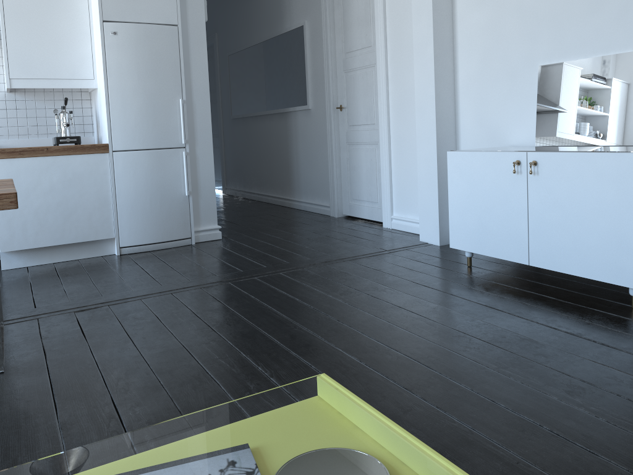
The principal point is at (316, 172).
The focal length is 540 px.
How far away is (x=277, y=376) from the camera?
2001mm

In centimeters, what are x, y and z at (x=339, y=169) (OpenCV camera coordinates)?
(24, -4, 564)

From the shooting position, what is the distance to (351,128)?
5.43 m

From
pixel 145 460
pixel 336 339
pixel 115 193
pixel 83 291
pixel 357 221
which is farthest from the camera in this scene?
pixel 145 460

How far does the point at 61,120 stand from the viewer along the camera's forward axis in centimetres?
439

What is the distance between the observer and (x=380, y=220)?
5.11 m

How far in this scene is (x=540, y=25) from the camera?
3400 millimetres

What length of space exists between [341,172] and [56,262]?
2781mm

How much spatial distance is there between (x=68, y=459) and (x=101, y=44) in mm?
5583

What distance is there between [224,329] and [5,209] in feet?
3.47

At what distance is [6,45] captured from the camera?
4.43 metres

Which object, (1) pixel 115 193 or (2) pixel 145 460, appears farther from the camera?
(2) pixel 145 460

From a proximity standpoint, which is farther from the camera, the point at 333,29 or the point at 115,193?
the point at 333,29

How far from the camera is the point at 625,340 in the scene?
2175mm

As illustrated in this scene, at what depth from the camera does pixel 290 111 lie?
642 centimetres

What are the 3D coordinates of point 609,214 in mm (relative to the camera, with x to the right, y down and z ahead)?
(1356, 193, 2516)

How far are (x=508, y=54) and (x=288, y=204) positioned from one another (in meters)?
3.56

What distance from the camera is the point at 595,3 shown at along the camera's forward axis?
10.1 feet

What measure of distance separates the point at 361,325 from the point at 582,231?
1.17 meters

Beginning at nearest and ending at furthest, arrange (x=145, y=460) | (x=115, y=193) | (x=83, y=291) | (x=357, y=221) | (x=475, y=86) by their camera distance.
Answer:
(x=83, y=291), (x=475, y=86), (x=115, y=193), (x=357, y=221), (x=145, y=460)

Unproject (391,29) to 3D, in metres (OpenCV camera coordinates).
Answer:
(0.64, -1.23, 4.67)

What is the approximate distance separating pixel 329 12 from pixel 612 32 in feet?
9.95

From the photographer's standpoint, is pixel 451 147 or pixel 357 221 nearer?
pixel 451 147
